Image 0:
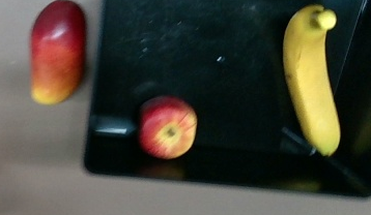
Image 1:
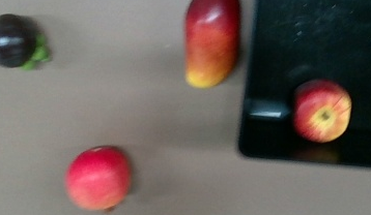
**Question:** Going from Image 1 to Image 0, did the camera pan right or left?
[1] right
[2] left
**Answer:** 1

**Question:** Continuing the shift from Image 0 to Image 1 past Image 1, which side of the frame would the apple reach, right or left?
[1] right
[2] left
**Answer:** 1

